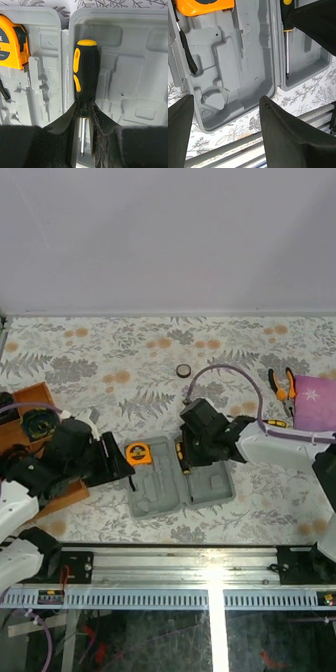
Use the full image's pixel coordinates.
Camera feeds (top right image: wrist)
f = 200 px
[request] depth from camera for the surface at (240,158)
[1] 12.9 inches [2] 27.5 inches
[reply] 1
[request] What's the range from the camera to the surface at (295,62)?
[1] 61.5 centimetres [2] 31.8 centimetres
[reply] 2
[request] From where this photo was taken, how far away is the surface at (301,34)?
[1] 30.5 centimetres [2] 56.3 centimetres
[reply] 1
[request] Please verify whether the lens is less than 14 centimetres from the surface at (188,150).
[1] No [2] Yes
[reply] 1
